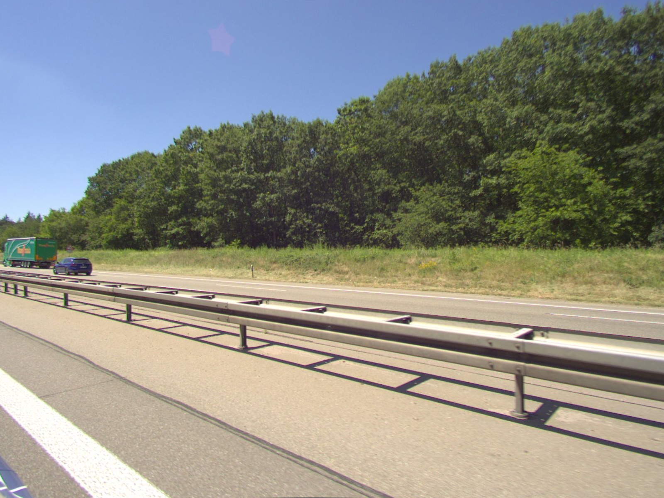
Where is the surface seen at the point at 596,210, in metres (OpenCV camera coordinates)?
(18.30, -2.57, 29.57)

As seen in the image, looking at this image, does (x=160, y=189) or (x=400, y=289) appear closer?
(x=400, y=289)

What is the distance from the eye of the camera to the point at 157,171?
67.2 meters

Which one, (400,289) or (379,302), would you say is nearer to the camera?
(379,302)

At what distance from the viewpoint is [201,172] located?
60.7 m

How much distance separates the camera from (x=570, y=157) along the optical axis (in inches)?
1109

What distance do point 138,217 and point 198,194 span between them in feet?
35.8

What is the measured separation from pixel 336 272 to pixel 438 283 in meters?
8.48

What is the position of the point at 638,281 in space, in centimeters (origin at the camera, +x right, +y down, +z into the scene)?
(1439, 151, 2022)

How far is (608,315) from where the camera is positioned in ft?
45.2

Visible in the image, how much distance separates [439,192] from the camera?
123 feet

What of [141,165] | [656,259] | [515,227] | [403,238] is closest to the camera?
[656,259]

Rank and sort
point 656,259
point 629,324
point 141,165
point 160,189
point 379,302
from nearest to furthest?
point 629,324 < point 379,302 < point 656,259 < point 160,189 < point 141,165

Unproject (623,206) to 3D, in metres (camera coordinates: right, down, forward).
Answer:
(20.65, -2.94, 30.47)

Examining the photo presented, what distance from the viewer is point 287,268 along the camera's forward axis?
115ft

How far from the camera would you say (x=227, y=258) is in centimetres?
4292

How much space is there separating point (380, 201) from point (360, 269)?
81.6 feet

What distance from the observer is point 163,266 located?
158 feet

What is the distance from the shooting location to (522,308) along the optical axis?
1567cm

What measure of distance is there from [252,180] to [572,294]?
4194 cm

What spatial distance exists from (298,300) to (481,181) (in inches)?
1005

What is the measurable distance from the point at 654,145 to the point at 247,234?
4849 cm
